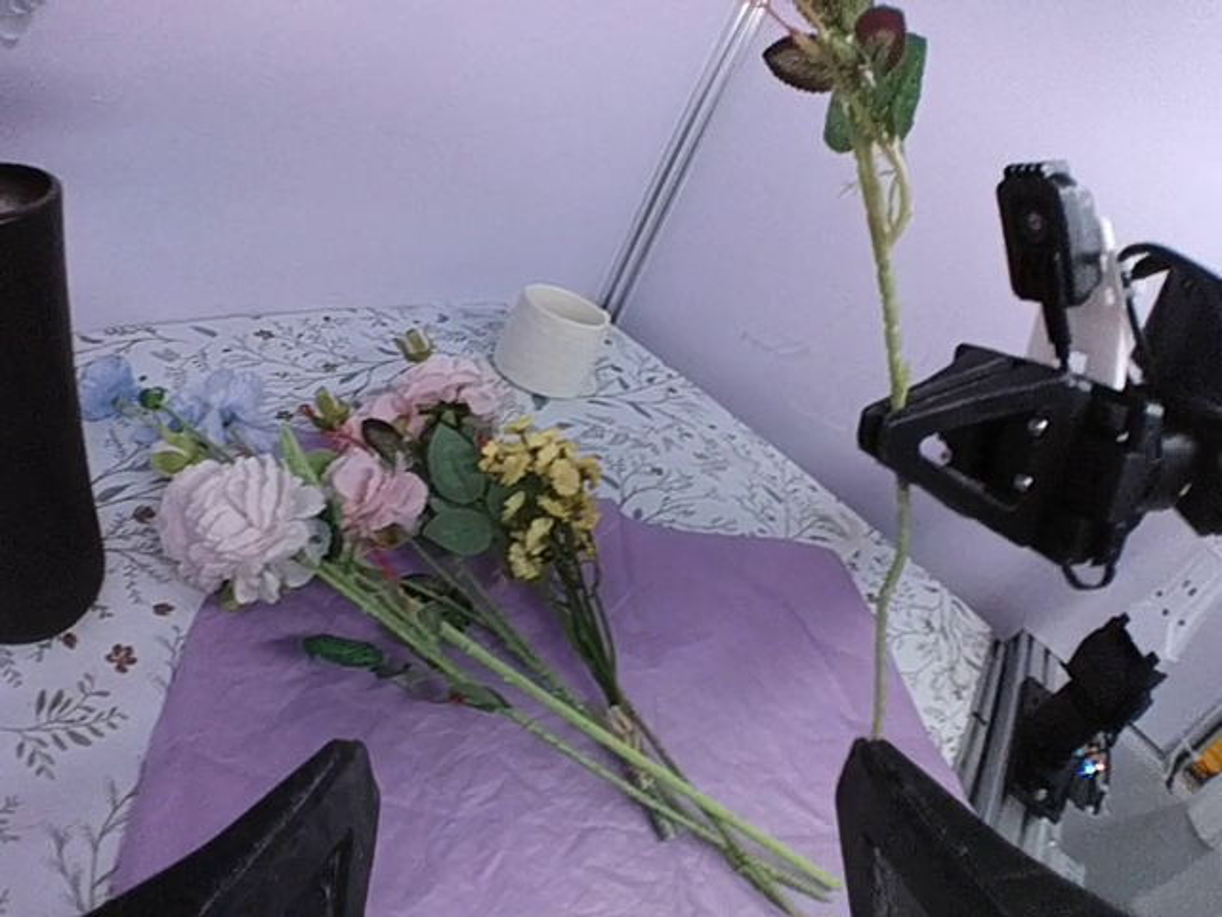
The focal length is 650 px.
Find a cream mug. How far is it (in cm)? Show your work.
Pixel: (552, 339)
Edge pixels: (502, 327), (600, 358)
Size in the image = sqrt((600 - 502)^2 + (358 - 327)^2) = 103 px
Actual size: about 10.4 cm
Depth = focal length * actual size / size in the image = 650 * 10.4 / 103 = 65.6 cm
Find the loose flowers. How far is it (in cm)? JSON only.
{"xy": [375, 493], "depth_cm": 36.7}
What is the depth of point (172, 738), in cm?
23.7
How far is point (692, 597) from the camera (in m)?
0.483
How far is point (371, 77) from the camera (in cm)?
48.6
